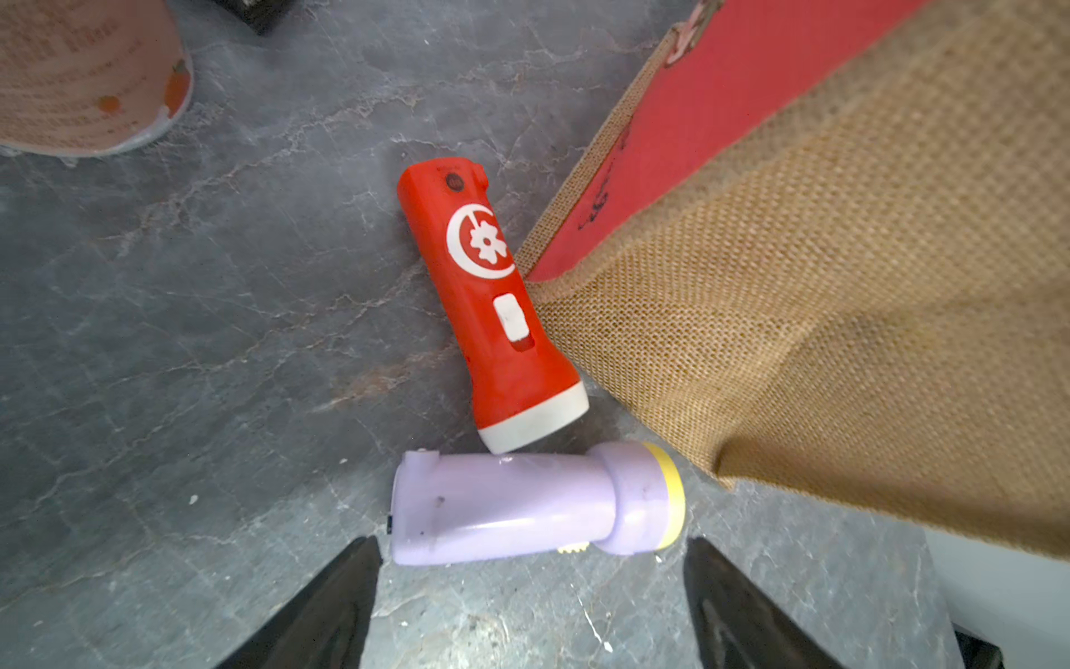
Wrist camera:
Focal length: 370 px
Operator: Taking the red flashlight at <529, 396> as the fixed target, in which direction, right or left, must the brown jute tote bag at <793, 258> travel within the frame?
(1) left (2) right
Robot: 1
Operator: When the brown jute tote bag at <793, 258> is moved to the lilac flashlight at <473, 507>, does it go right or left in the photo?
(1) right (2) left
Robot: 2
Operator: Using the brown jute tote bag at <793, 258> as the origin, is the lilac flashlight at <473, 507> up or down along the image's vertical axis?
(1) down (2) up
Robot: 1
Operator: In the image, should the lilac flashlight at <473, 507> move up or down to reach the red flashlight at <529, 396>?
(1) down (2) up
Robot: 2
